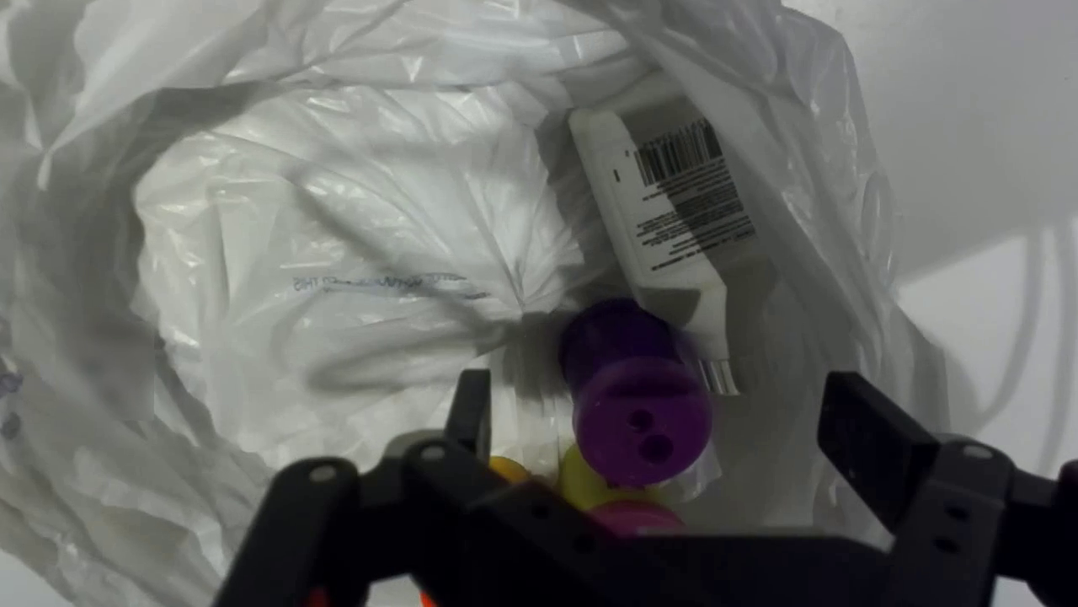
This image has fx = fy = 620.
### How wide does the purple cup seen at (642, 405) measure?
About 0.043 m.

### From end to end, how long is the purple cup seen at (642, 405)?
I'd put the purple cup seen at (642, 405) at 0.068 m.

